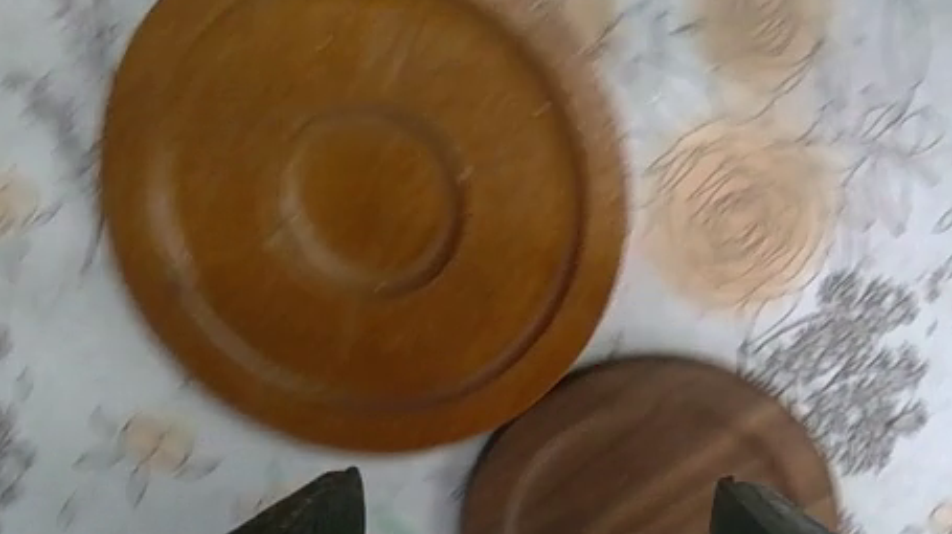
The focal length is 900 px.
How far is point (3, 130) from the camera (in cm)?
19.0
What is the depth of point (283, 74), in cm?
18.0
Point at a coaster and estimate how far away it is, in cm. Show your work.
Location: (363, 162)
Edge pixels: (101, 184), (622, 184)
Apparent size = 622 - 101 = 521 px
Real size: about 10.7 cm
Distance from the camera = focal length * real size / apparent size = 900 * 10.7 / 521 = 18.5 cm
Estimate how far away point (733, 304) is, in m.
0.203
